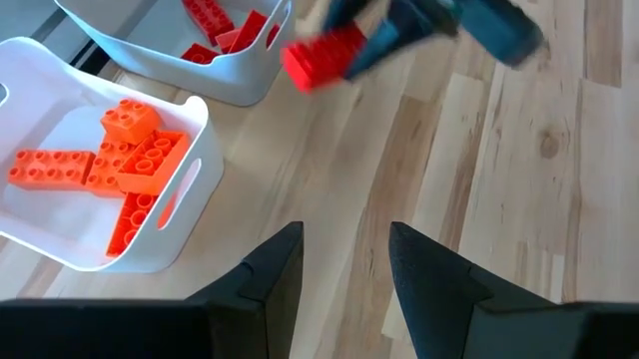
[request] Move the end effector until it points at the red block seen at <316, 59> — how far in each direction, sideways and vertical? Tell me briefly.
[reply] 1.4cm to the left and 5.9cm up, then it's aligned.
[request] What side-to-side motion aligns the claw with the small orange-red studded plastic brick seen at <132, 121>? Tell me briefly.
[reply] Looks like 16.8cm to the left.
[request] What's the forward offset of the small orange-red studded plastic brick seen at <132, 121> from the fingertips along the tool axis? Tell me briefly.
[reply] Around 17.0cm forward.
